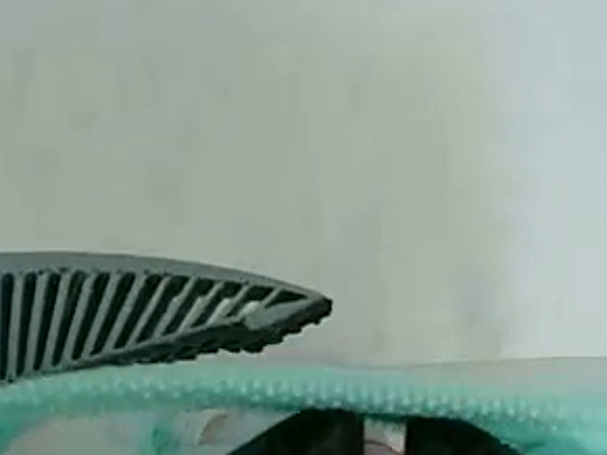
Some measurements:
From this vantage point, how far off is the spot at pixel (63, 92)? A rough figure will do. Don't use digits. Thirty-one centimetres.
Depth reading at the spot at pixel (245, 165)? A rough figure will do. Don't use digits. Thirty-one centimetres.
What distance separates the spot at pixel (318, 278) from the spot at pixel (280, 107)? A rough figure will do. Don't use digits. Six centimetres.
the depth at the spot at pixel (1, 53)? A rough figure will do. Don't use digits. Thirty-two centimetres.
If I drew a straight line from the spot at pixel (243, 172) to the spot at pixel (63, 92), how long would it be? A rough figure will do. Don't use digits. Six centimetres.
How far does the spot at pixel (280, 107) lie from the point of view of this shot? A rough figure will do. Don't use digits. Thirty-one centimetres.
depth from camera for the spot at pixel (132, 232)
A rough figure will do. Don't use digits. Thirty-one centimetres.
